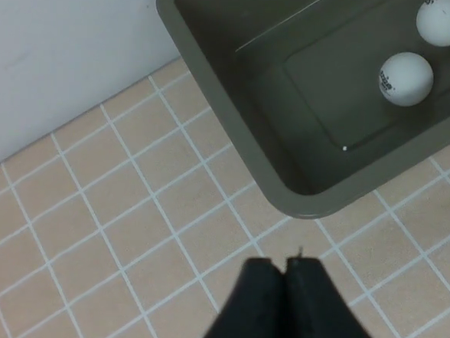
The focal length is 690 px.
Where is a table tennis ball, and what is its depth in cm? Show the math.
Location: (405, 78)
Edge pixels: (393, 103), (417, 55)
Apparent span = √((417 - 393)² + (103 - 55)²) = 54 px
True span ≈ 3.9 cm
Depth = focal length · true span / apparent span = 690 · 3.9 / 54 = 49.8 cm
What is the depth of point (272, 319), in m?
0.094
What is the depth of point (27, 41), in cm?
50.6
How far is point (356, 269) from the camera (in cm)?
49.0
